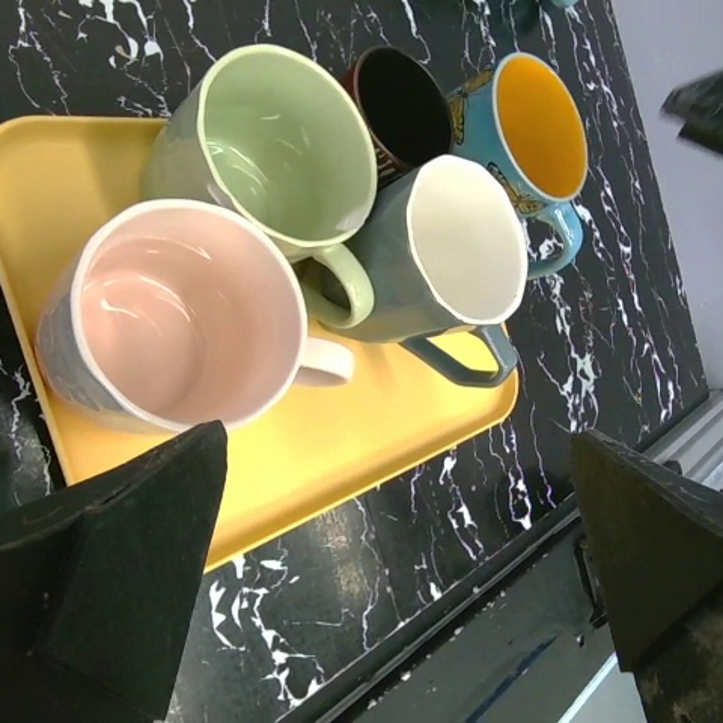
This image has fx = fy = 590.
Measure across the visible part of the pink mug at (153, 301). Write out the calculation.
Actual size: about 8.2 cm
Edges: (101, 228), (240, 425)
Size in the image = sqrt((240 - 101)^2 + (425 - 228)^2) = 241 px
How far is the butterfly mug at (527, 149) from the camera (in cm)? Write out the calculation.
Actual size: about 11.5 cm
Edges: (481, 73), (582, 241)
Size in the image = sqrt((582 - 481)^2 + (241 - 73)^2) = 196 px
Distance = focal length * actual size / size in the image = 590 * 11.5 / 196 = 34.6 cm
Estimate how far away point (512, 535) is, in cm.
44.5
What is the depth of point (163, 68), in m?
0.310
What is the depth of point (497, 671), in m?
0.415
